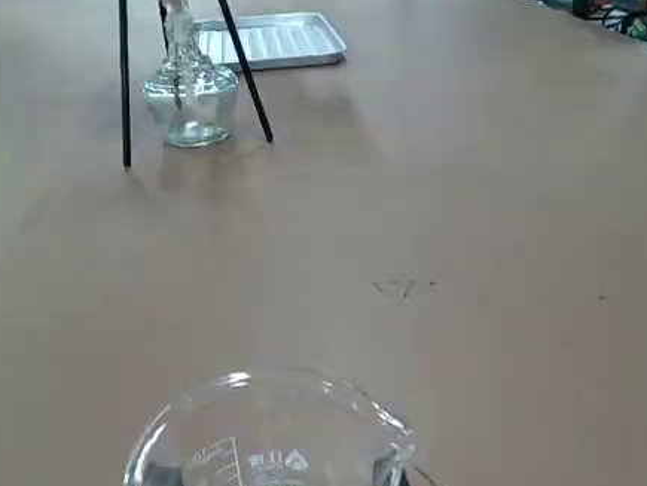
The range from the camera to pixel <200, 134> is 18.7 inches.
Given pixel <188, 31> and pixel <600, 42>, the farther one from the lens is pixel <600, 42>.
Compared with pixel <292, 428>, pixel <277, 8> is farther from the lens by 34.3 inches.
